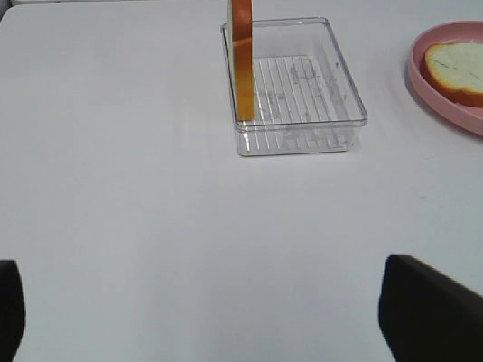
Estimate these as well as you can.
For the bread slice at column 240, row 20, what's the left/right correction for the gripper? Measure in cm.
Just about 4.3cm to the right.
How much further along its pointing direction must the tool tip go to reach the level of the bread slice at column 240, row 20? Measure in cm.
About 35.7cm.
